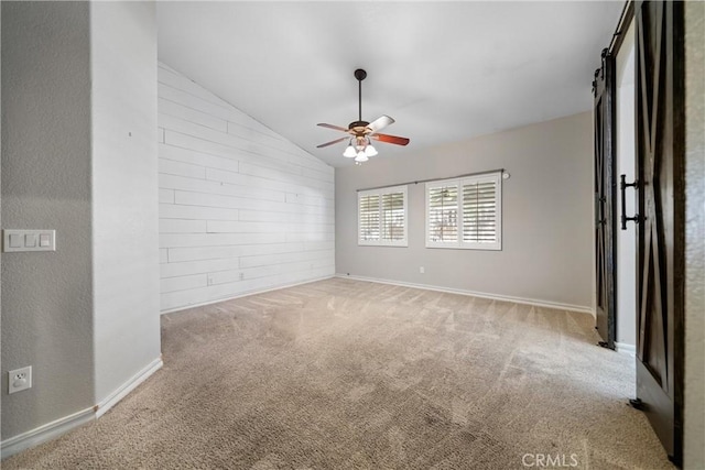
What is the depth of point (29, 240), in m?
1.367
